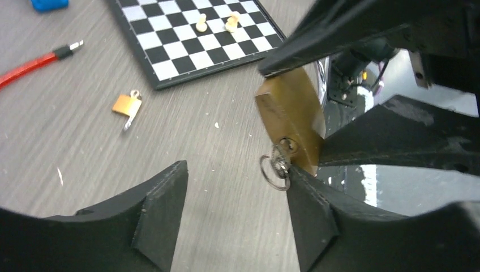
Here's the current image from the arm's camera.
Report the 3D vector pointing from the gripper's fingertips to the brass padlock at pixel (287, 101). Axes: x right, y down, z forward. Units: cm. -> [2.8, -3.7, -2.1]
camera frame (x right, y down, z forward): where is the key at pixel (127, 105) relative to the fingertip point, in cm? -> [-17.8, -6.9, 24.4]
